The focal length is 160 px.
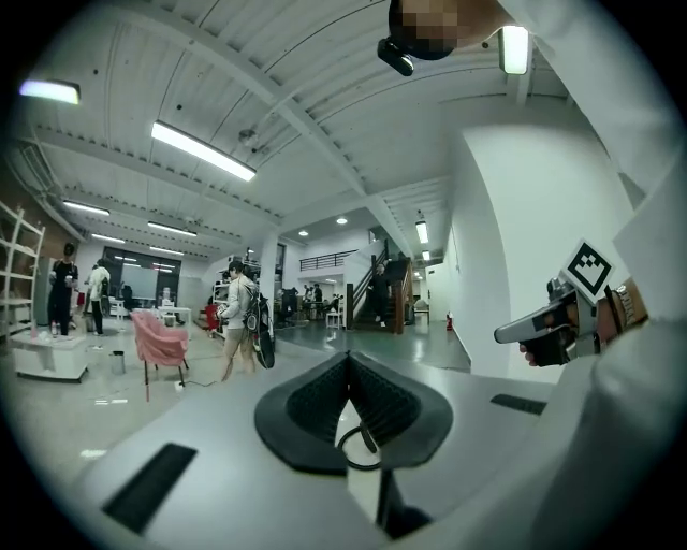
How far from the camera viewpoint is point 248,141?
3.657 feet

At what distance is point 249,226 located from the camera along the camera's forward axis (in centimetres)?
359.5

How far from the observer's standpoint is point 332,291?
5223mm

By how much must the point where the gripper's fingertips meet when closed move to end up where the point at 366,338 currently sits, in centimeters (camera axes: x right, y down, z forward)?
(44.7, 134.0, 315.2)

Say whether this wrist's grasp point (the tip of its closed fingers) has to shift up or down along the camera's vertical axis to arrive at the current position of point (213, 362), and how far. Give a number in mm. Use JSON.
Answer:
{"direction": "down", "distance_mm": 1509}

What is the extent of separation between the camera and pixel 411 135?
1.43m

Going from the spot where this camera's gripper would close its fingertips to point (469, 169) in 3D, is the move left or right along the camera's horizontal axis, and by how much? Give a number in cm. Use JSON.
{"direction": "right", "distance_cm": 104.3}

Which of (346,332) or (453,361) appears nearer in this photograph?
(453,361)

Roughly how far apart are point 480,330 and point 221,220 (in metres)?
5.01

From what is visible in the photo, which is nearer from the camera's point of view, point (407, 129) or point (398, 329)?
point (407, 129)

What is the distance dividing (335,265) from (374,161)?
354.4 cm

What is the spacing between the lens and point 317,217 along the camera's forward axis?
9.575 ft

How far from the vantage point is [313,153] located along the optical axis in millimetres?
1729

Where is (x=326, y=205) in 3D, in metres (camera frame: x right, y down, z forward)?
(-0.323, -1.197, 2.727)

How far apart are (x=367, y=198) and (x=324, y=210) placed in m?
0.81

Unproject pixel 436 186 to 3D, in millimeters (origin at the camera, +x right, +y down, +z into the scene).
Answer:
(1492, -1423, 2255)

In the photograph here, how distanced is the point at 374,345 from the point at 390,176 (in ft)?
9.32

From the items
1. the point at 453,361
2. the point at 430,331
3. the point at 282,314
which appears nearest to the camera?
the point at 453,361

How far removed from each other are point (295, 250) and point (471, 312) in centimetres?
512.4

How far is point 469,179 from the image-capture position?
1112mm

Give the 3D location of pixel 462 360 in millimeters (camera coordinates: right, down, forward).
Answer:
(1549, 1157, 1712)

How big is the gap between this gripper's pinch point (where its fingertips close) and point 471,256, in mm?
2055

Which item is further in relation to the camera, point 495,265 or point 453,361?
point 453,361

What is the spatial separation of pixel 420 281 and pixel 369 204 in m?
3.37

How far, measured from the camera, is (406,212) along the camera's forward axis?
3.15m

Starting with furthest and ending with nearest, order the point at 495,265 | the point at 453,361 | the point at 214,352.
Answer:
the point at 214,352
the point at 453,361
the point at 495,265

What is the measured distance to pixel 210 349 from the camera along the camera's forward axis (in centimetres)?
269.9
